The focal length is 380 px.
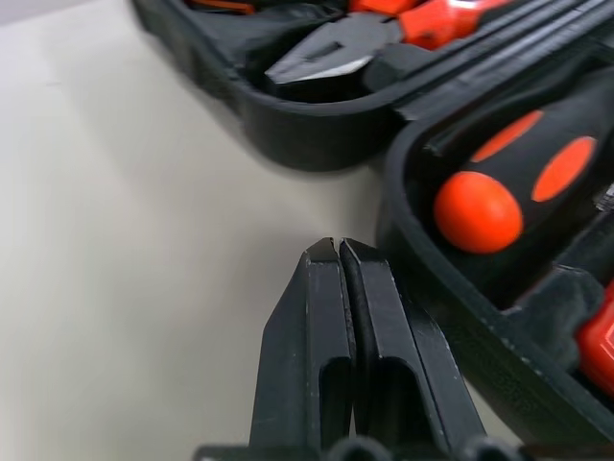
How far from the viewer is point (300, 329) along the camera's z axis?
0.209ft

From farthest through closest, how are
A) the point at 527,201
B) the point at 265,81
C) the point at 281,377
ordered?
the point at 265,81
the point at 527,201
the point at 281,377

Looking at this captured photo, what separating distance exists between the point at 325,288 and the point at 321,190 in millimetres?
53

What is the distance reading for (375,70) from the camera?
11.1cm

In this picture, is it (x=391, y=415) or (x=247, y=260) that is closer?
(x=391, y=415)

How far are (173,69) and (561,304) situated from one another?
0.15m

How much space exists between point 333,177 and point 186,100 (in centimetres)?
6.4

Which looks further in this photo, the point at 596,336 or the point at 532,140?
the point at 532,140

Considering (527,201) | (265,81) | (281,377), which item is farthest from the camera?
(265,81)

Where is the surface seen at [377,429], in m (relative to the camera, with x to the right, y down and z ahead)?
(0.012, 0.034, 0.064)

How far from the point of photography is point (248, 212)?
0.11 m

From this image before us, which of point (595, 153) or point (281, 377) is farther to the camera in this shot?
point (595, 153)

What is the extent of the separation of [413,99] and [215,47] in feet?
0.20

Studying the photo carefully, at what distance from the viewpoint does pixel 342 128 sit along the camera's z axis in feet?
0.32

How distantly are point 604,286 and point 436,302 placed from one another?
0.04 metres

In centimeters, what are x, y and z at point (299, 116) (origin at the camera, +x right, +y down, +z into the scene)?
(-0.2, -2.9, 9.5)

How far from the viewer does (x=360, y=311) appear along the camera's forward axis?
66 mm

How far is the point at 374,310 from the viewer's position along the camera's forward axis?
65 millimetres

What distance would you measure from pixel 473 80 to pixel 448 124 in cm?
1.8

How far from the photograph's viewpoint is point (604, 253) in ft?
0.29

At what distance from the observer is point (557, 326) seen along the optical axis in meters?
0.08

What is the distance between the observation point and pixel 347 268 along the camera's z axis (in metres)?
0.08

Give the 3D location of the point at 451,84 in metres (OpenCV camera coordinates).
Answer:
(0.040, -0.041, 0.103)
